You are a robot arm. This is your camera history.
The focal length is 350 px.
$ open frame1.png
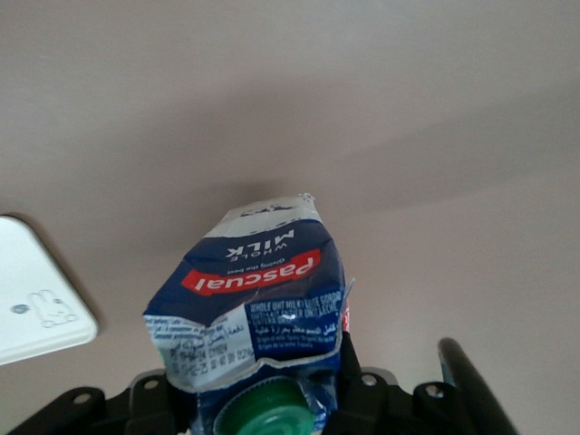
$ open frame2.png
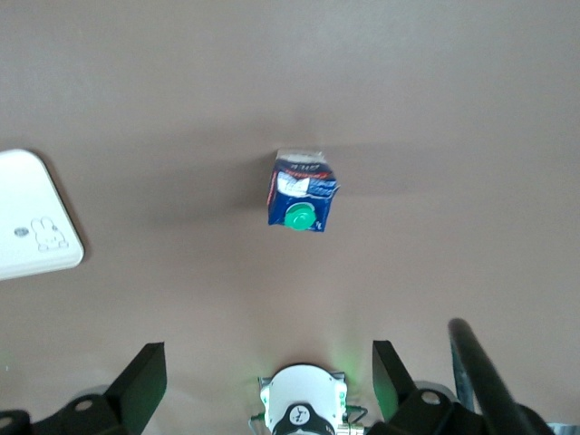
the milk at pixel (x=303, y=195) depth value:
37.4 centimetres
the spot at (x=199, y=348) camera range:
72.8 centimetres
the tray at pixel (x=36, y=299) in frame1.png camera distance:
49.9 centimetres
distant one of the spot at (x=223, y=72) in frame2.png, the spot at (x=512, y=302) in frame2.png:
The spot at (x=512, y=302) in frame2.png
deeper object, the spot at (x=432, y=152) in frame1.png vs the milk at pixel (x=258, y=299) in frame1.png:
The spot at (x=432, y=152) in frame1.png
